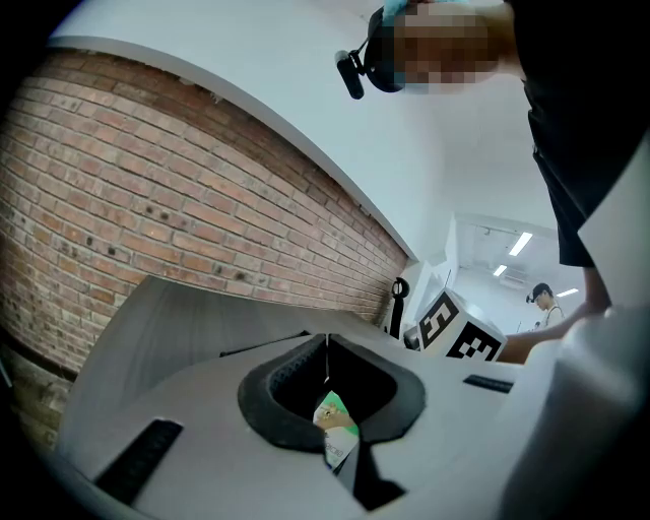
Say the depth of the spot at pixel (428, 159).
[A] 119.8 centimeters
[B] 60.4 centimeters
A
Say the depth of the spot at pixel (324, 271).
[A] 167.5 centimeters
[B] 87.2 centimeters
B
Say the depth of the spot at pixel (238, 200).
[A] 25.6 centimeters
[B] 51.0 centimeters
B
